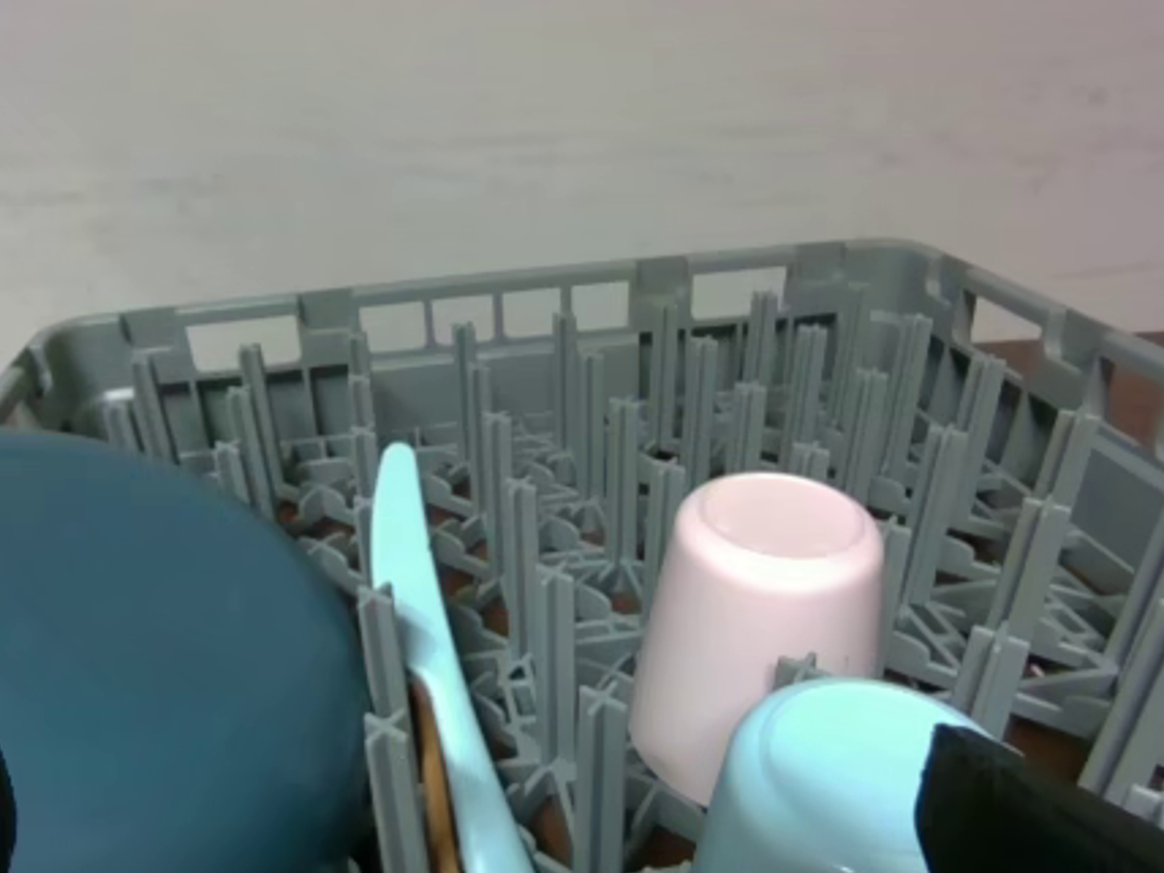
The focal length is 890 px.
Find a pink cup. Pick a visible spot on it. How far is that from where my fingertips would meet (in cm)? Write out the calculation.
Where the fingertips would meet: at (468, 808), depth ≈ 9.5 cm
Pink cup: at (771, 575), depth ≈ 23.1 cm
Ahead = object depth − fingertip depth = 23.1 − 9.5 = 13.6 cm
Right of the fingertips ≈ 7.9 cm
Down from the fingertips ≈ -1.1 cm
Straight-line distance = √(ahead² + right² + down²) = √(13.6² + 7.9² + (-1.1)²) = 15.8 cm
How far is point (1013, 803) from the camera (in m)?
0.076
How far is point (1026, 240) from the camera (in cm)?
59.2
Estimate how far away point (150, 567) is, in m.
0.245
